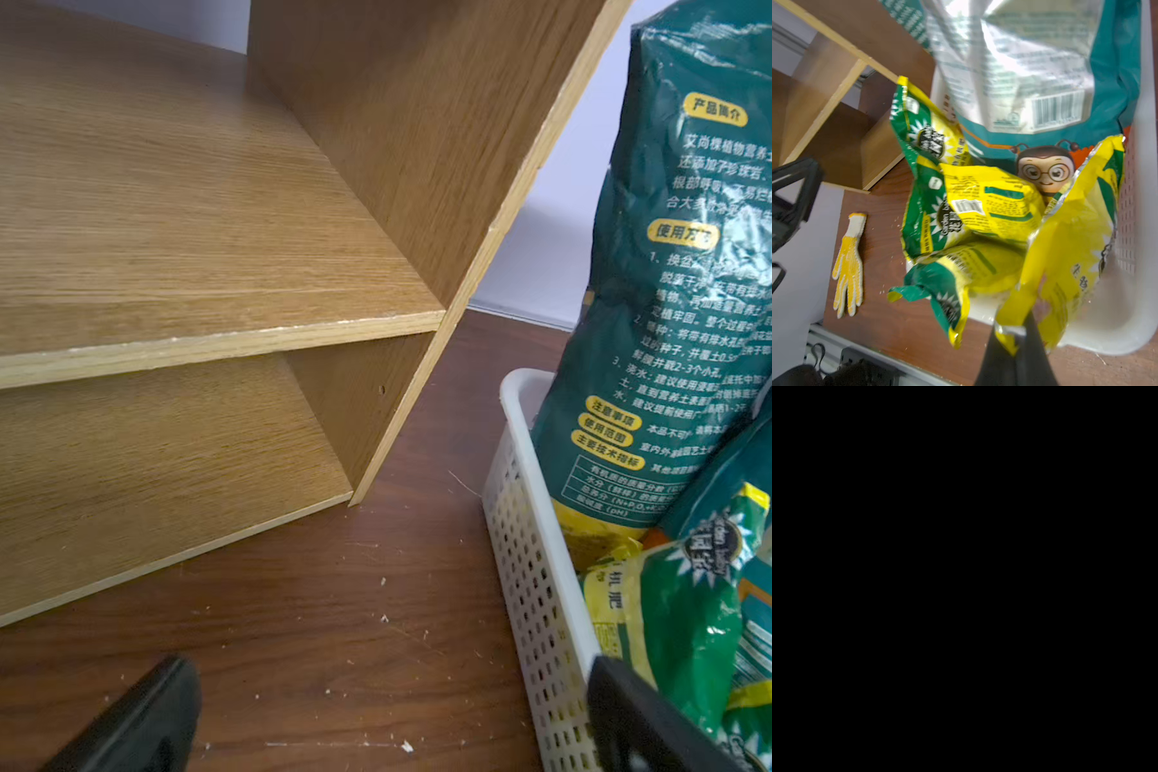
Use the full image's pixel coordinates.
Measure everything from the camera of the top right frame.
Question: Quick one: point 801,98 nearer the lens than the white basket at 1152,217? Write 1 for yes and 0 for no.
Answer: 0

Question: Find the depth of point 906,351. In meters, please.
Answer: 0.406m.

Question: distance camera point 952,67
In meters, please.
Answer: 0.161m.

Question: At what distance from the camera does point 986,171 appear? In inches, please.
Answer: 7.3in.

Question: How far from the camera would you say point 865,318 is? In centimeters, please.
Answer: 50.5cm.

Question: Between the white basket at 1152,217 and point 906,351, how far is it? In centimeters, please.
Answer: 43.5cm.

